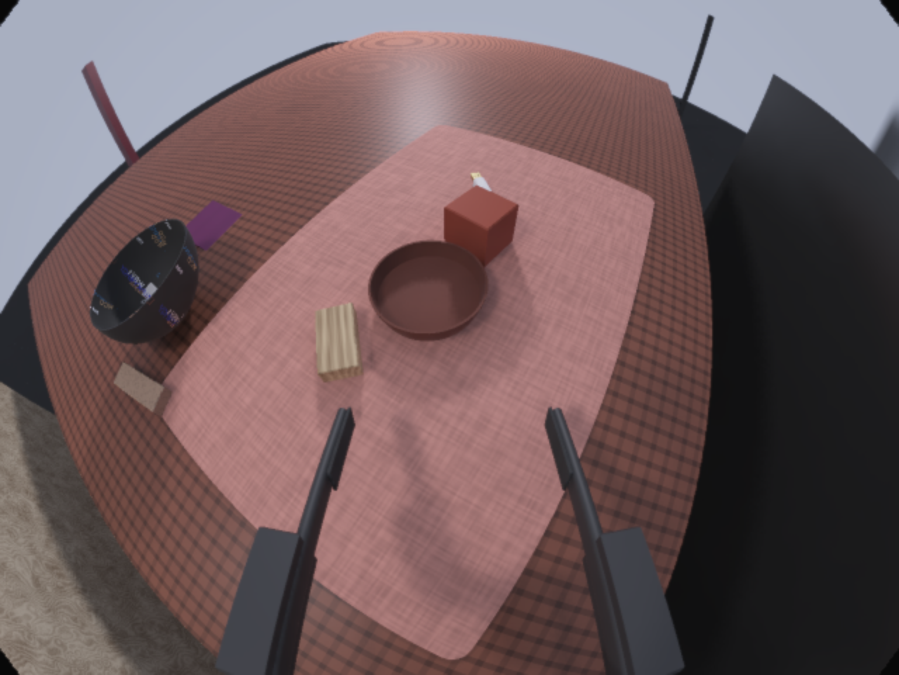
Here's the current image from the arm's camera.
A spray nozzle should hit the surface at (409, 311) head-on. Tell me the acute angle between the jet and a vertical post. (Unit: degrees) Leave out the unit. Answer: 0
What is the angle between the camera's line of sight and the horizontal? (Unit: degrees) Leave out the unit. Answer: 60
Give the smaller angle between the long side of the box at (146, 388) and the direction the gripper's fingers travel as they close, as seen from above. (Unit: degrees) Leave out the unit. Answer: 15
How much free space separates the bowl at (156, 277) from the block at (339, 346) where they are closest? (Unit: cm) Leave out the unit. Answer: 10.6
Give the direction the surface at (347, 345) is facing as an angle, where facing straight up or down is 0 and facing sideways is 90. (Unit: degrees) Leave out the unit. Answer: 2
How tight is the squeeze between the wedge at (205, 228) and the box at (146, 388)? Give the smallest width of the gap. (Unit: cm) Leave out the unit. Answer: 13.4
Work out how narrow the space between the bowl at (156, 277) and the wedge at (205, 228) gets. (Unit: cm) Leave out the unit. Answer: 3.7
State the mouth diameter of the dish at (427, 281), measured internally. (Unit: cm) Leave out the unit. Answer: 7.5
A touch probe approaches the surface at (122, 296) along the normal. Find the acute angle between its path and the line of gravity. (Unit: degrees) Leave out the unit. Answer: 65
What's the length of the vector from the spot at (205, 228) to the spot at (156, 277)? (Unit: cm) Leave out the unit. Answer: 7.9
